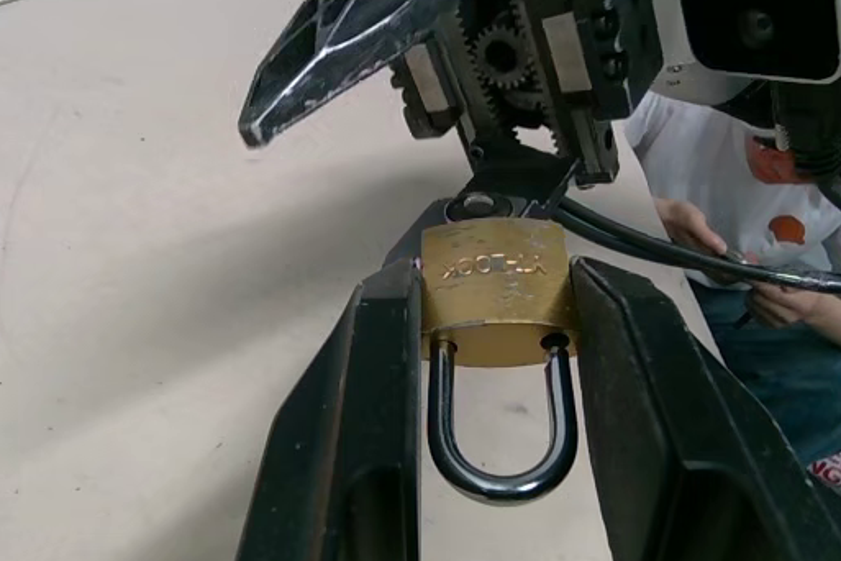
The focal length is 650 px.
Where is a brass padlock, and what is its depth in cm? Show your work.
Position in the image: (497, 287)
Opposite edges: (497, 218), (500, 366)
Span in the image = sqrt((500 - 497)^2 + (366 - 218)^2) = 148 px
Real span ≈ 2.3 cm
Depth = focal length * real span / span in the image = 650 * 2.3 / 148 = 10.1 cm
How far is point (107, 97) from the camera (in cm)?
28.6
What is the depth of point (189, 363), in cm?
18.8
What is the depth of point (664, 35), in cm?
14.4
